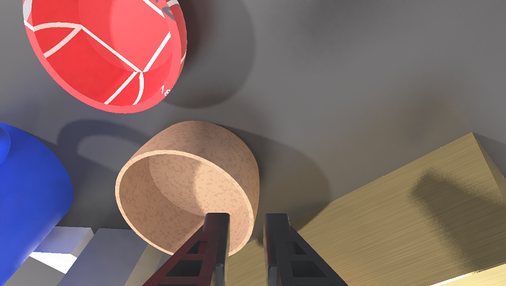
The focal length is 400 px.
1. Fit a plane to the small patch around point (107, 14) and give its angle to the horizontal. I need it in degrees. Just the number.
0
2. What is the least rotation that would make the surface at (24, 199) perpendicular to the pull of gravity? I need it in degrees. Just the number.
90
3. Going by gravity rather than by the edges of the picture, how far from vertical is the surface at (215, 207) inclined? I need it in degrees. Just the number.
90
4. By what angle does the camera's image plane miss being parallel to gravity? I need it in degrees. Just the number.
55
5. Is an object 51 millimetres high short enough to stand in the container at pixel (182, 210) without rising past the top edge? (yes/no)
No.
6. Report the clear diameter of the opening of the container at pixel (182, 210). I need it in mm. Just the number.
71
